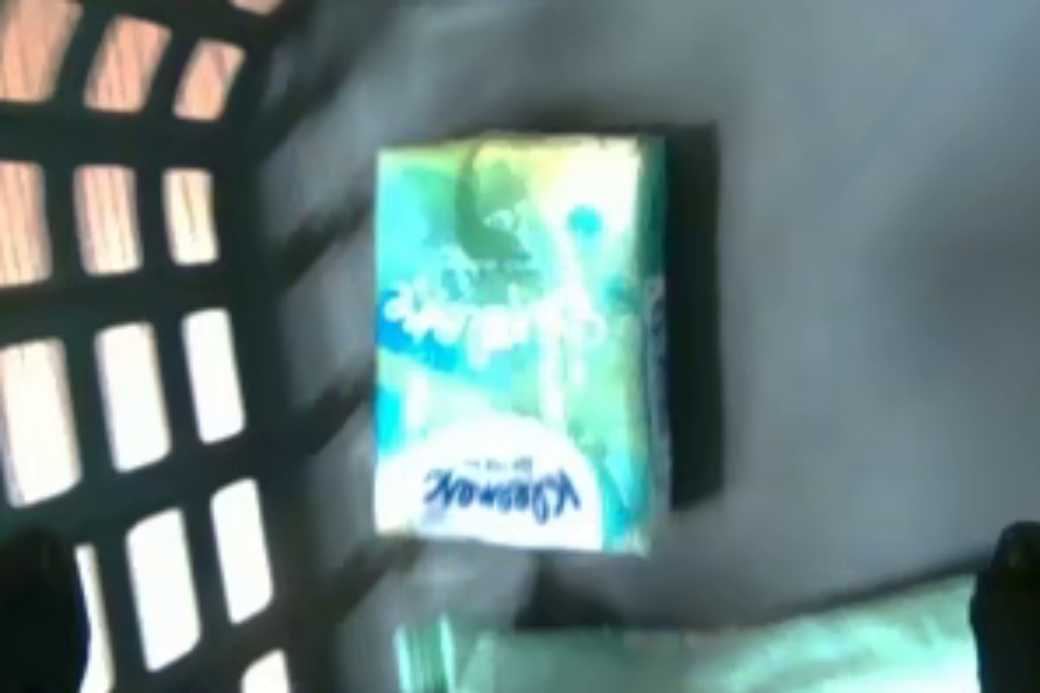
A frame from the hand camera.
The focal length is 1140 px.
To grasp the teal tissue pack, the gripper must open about 5.3 cm.
